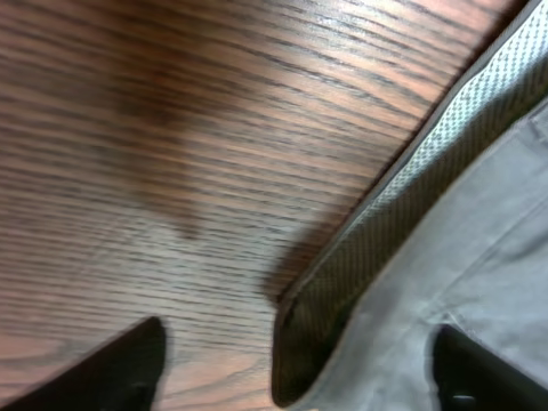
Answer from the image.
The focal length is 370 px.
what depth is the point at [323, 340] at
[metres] 0.133
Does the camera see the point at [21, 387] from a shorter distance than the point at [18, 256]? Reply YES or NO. NO
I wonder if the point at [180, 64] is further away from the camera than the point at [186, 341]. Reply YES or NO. NO
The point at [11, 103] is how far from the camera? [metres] 0.098
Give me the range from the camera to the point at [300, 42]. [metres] 0.095
